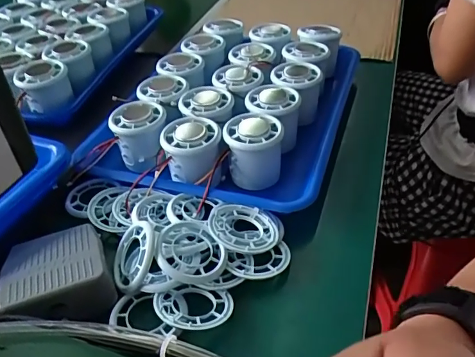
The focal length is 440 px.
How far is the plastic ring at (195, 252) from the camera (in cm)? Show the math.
Edges: (156, 252), (226, 252)
Actual span ≈ 5.4 cm
Span in the image = 226 - 156 = 70 px
Distance from the camera = focal length · actual span / span in the image = 440 · 5.4 / 70 = 33.9 cm
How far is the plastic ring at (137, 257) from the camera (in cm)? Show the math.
Edges: (146, 221), (122, 292)
Actual span ≈ 5.9 cm
Span in the image = √((146 - 122)² + (292 - 221)²) = 75 px
Distance from the camera = focal length · actual span / span in the image = 440 · 5.9 / 75 = 34.6 cm
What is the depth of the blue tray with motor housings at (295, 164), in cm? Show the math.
Edges: (71, 161), (355, 70)
Actual span ≈ 32.7 cm
Span in the image = √((355 - 71)² + (161 - 70)²) = 298 px
Distance from the camera = focal length · actual span / span in the image = 440 · 32.7 / 298 = 48.3 cm
